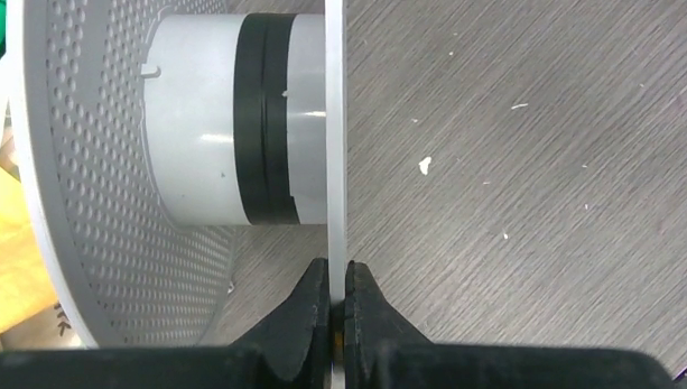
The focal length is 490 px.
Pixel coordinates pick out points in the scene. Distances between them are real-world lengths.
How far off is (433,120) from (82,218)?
215mm

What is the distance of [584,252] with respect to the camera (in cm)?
28.2

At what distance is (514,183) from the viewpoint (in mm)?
286

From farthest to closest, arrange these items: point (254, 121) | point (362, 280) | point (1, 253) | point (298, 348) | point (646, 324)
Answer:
point (646, 324) > point (1, 253) > point (254, 121) > point (362, 280) > point (298, 348)

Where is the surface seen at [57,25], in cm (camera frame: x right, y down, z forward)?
(-6.5, -3.8, 11.0)

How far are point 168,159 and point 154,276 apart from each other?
0.04 metres

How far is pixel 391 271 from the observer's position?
29.0 cm

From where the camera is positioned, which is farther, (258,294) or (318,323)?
(258,294)

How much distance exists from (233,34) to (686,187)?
0.27 meters

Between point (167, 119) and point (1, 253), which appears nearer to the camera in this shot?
point (167, 119)

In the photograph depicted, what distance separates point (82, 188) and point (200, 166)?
0.04 meters

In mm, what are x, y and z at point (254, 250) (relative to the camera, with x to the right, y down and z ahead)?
(-54, 35, 296)

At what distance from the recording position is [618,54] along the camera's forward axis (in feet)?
0.93

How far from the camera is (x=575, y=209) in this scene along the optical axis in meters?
0.28

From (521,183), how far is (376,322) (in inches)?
8.59

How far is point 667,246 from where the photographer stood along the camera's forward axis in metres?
0.28

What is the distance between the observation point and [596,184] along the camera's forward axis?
0.928 feet

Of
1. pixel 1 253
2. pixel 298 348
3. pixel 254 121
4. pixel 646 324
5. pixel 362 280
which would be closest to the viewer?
pixel 298 348

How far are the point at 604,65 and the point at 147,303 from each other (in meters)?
0.28

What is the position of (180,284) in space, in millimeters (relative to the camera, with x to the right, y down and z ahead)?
(-58, 32, 170)

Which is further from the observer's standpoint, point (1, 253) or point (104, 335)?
point (1, 253)

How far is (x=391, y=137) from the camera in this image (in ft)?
0.96

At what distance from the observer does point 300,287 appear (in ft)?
0.39
